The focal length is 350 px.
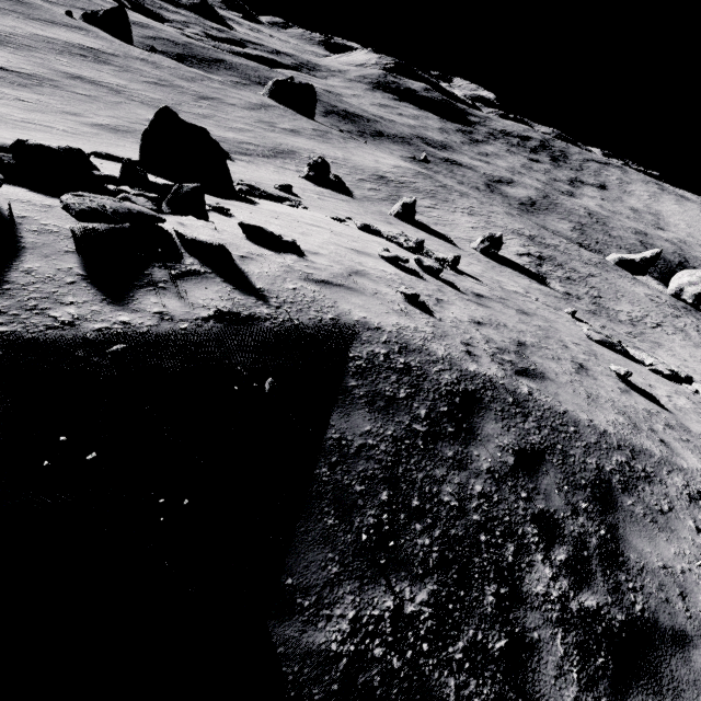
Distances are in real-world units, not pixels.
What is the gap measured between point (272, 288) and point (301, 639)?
3993mm

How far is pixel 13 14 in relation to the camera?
63281 mm

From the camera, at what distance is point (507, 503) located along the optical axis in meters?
4.02

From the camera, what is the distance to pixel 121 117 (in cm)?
3678

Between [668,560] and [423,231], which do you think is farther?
[423,231]

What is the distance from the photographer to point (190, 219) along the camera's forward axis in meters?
6.61

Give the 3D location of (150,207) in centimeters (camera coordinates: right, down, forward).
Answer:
(-295, -211, 517)

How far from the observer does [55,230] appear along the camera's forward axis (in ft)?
14.0

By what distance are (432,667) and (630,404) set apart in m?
7.67

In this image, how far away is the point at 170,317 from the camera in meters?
3.69

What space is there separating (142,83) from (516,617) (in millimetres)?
74815

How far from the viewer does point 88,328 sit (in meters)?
3.15

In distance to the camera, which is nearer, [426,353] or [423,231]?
[426,353]

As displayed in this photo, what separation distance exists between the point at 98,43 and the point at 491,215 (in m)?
81.2

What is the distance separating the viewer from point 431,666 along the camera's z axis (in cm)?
262

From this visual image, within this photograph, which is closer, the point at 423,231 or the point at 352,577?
the point at 352,577

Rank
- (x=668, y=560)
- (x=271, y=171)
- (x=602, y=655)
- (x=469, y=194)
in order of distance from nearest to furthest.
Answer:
(x=602, y=655)
(x=668, y=560)
(x=271, y=171)
(x=469, y=194)

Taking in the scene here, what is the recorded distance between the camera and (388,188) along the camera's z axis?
4525 centimetres

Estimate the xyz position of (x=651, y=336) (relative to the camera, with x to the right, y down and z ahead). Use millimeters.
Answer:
(24407, -1111, 28453)

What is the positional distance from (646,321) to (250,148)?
46811mm

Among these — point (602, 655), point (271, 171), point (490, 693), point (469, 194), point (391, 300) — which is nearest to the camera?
point (490, 693)

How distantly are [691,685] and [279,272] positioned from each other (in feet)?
21.6

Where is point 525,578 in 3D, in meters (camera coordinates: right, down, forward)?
(1.70, 2.22, 3.41)
